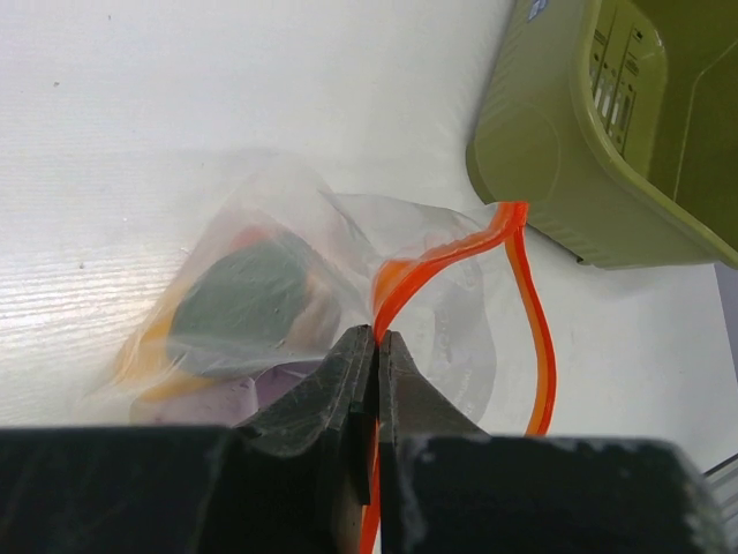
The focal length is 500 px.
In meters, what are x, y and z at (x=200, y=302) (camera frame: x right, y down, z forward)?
(-0.122, 0.019, 0.368)

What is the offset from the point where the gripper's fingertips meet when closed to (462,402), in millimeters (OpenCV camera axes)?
(83, 96, 303)

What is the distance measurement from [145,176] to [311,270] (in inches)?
5.41

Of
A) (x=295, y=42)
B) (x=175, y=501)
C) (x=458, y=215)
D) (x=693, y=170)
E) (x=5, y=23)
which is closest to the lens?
(x=175, y=501)

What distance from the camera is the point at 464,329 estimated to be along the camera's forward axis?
460 millimetres

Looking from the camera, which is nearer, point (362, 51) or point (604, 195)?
point (604, 195)

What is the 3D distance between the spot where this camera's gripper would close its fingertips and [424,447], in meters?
0.116

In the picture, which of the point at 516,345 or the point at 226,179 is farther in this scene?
the point at 516,345

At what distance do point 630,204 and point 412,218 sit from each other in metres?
0.181

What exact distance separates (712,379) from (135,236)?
27.68 inches

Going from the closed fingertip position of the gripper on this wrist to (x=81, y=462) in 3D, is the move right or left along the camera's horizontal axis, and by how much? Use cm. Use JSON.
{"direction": "left", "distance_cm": 2.2}

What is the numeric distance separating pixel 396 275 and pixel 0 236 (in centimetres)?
30.1

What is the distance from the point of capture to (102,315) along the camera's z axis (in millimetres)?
345

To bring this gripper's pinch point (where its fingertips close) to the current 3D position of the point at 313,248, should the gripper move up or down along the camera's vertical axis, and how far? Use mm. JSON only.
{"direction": "up", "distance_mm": 41}

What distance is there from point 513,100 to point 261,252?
0.250 meters

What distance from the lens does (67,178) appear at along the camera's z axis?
0.346 m

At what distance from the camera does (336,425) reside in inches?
3.13

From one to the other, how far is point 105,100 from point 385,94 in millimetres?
231

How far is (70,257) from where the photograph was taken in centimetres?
34.1

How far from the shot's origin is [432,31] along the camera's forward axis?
0.498m

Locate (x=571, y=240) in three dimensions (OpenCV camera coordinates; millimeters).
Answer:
(203, -36, 490)

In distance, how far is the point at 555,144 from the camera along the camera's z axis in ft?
1.245

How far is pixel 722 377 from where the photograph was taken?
2.135ft

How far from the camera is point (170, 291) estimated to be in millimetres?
365

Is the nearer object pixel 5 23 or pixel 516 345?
pixel 5 23

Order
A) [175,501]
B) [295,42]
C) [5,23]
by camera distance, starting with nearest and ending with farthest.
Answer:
[175,501] < [5,23] < [295,42]

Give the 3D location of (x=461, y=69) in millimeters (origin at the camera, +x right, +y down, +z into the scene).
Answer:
(96, -212, 510)
